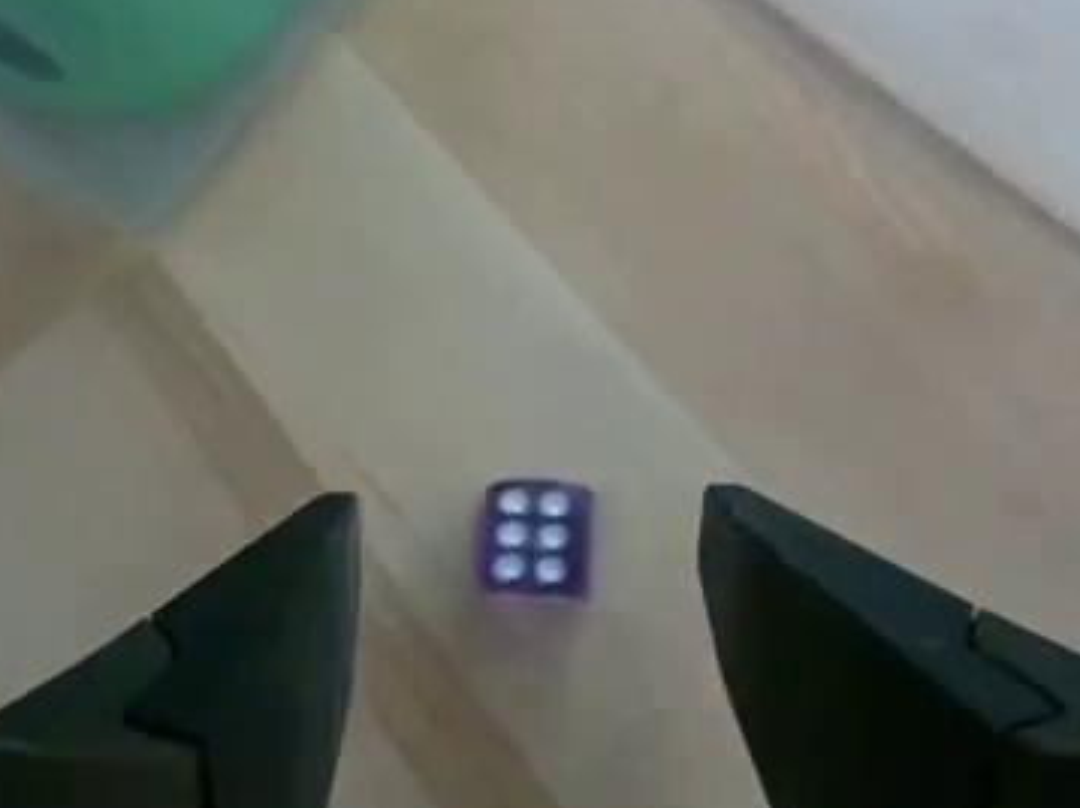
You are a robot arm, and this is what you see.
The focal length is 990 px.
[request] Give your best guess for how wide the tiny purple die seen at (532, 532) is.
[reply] 1.4 centimeters
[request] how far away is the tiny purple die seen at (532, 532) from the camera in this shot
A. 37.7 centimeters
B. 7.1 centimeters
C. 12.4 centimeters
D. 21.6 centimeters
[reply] C
